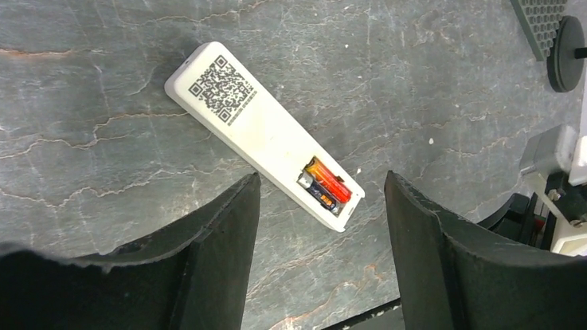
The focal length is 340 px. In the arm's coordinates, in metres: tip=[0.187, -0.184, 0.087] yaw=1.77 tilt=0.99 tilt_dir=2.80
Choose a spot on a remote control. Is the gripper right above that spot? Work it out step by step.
Remote control: pixel (256, 129)
Spot straight below the gripper: (258, 167)
Error right in the picture ≈ -0.002 m
Error up in the picture ≈ 0.022 m
Picture right, in the arm's axes = (cos(yaw), sin(yaw)) = (cos(1.77), sin(1.77)) = (-0.198, 0.980)
Picture up, in the arm's axes = (-sin(yaw), cos(yaw)) = (-0.980, -0.198)
Move = error right * picture right + error up * picture up = -0.002 * (-0.198, 0.980) + 0.022 * (-0.980, -0.198) = (-0.021, -0.006) m
Goal = tip + move = (0.187, -0.184) + (-0.021, -0.006) = (0.166, -0.190) m
Length of the move = sqrt((-0.021)^2 + (-0.006)^2) = 0.022 m
Lined up (within 0.02 m)? 0.022 >= 0.02, so no
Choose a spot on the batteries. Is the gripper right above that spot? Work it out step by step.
Batteries: pixel (327, 183)
Spot straight below the gripper: (258, 167)
Error right in the picture ≈ 0.052 m
Error up in the picture ≈ -0.016 m
Picture right, in the arm's axes = (cos(yaw), sin(yaw)) = (cos(1.77), sin(1.77)) = (-0.198, 0.980)
Picture up, in the arm's axes = (-sin(yaw), cos(yaw)) = (-0.980, -0.198)
Move = error right * picture right + error up * picture up = 0.052 * (-0.198, 0.980) + (-0.016) * (-0.980, -0.198) = (0.005, 0.054) m
Goal = tip + move = (0.187, -0.184) + (0.005, 0.054) = (0.192, -0.130) m
Length of the move = sqrt(0.005^2 + 0.054^2) = 0.054 m
Lined up (within 0.02 m)? 0.054 >= 0.02, so no
